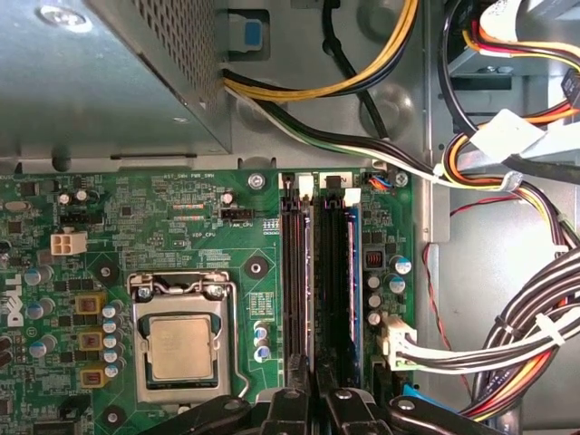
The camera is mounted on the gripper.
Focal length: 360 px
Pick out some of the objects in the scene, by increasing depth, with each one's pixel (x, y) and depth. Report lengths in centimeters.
- yellow and black cable: [393, 49]; 13.0 cm
- black cable bundle: [559, 280]; 13.2 cm
- white power connector: [394, 331]; 16.3 cm
- white power connector: [69, 243]; 16.9 cm
- black cable bundle: [382, 145]; 17.6 cm
- green computer motherboard: [130, 301]; 17.8 cm
- black cable bundle: [332, 43]; 18.7 cm
- red thin wire: [425, 255]; 19.2 cm

